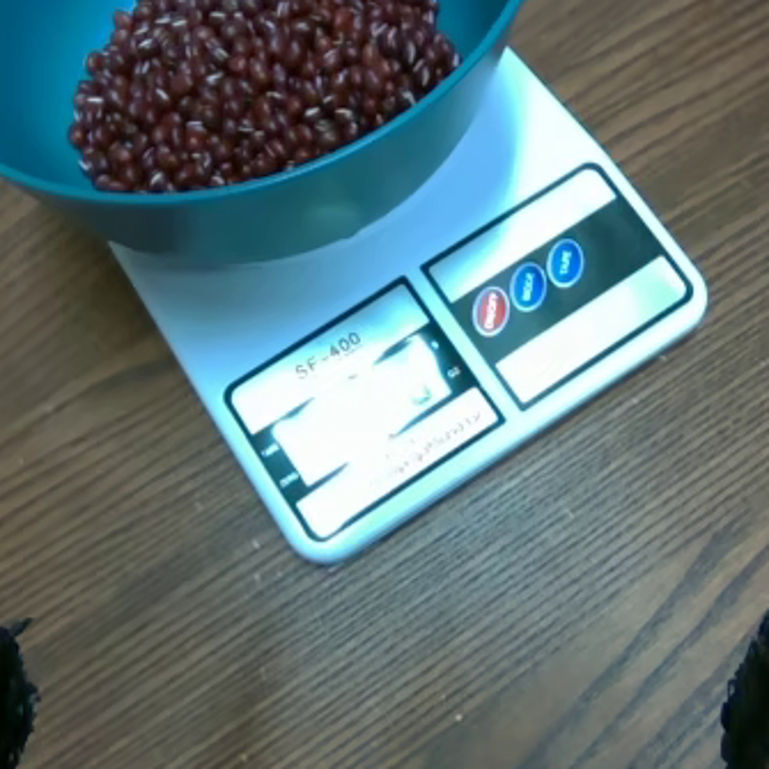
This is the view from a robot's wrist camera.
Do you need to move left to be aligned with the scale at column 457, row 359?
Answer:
no
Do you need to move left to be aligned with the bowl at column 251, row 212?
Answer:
yes
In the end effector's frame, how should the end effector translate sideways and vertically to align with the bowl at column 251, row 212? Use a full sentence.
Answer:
It's 0.031 meters left and 0.039 meters up in the gripper's frame.
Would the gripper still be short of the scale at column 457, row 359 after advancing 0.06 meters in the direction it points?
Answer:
yes
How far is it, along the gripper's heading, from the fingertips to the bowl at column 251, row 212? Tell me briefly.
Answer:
It's 0.096 meters.
